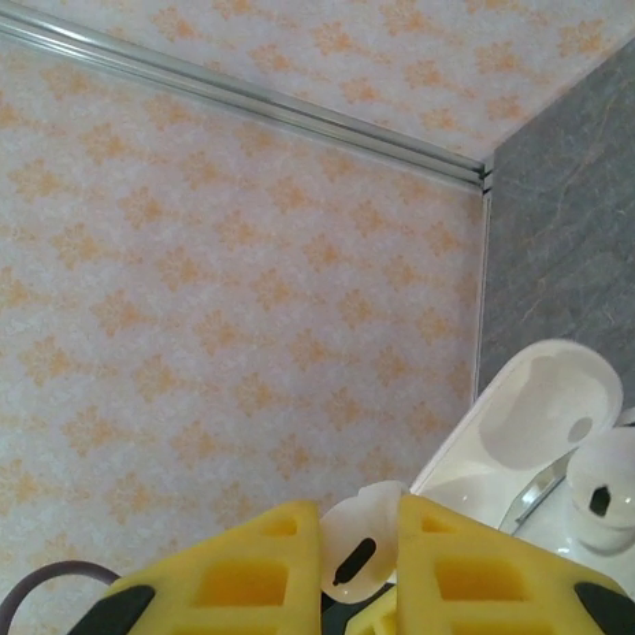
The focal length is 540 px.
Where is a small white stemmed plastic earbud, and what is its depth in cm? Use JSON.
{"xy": [360, 527], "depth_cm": 9.2}
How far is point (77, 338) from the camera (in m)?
0.637
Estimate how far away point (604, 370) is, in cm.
9.7
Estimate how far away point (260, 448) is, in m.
0.691
